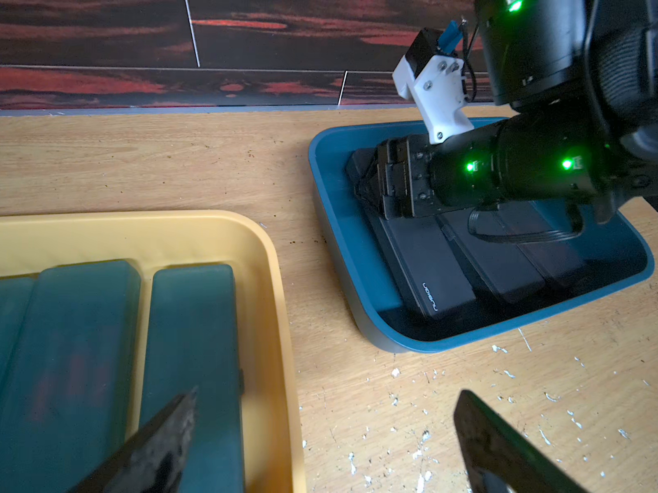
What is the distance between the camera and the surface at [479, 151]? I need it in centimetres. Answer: 20.5 centimetres
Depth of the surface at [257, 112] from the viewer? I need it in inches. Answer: 17.2 inches
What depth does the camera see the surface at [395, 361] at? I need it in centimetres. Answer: 27.5 centimetres
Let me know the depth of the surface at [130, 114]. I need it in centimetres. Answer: 38.3 centimetres
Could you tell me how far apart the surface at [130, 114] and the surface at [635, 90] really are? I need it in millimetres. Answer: 503 millimetres
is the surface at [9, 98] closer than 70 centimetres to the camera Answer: Yep
